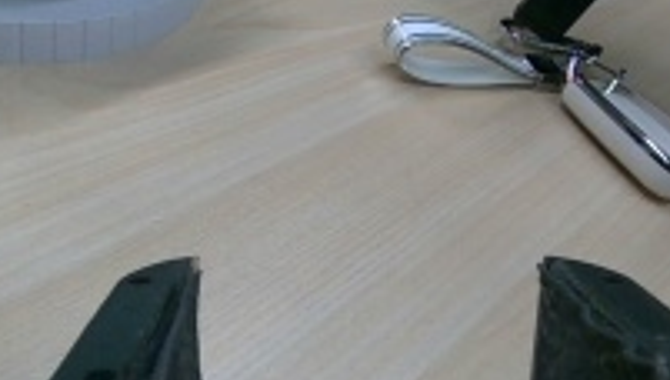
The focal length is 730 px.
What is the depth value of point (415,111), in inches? It's roughly 11.2in from the lens.
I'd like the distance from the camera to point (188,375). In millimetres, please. 91mm or so.
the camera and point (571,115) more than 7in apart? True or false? true
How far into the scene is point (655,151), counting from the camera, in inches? It's roughly 11.3in from the lens.
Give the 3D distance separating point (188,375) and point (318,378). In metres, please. It comes to 0.093m.
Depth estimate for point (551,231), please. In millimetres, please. 254mm or so.
